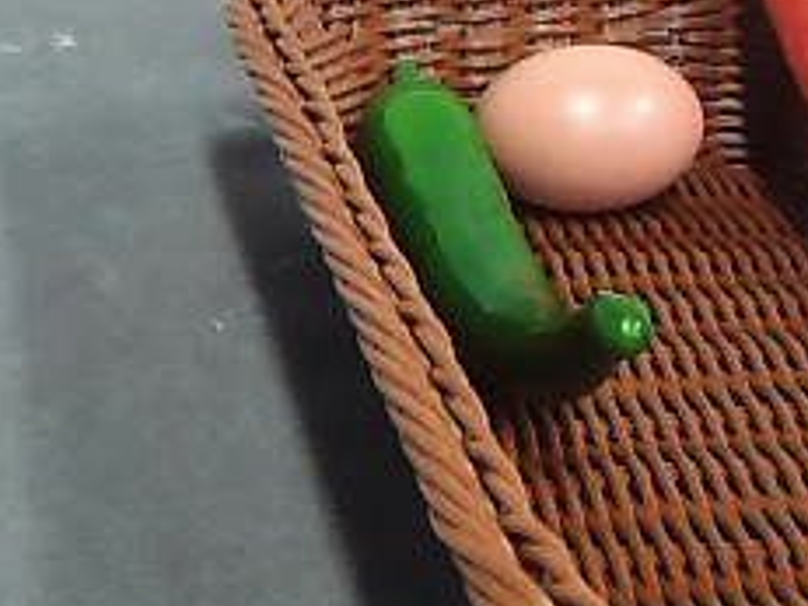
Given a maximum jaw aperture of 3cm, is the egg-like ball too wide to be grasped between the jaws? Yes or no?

yes

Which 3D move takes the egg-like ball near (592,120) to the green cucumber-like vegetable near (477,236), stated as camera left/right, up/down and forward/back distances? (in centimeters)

left 3.8, down 3.4 and back 5.0

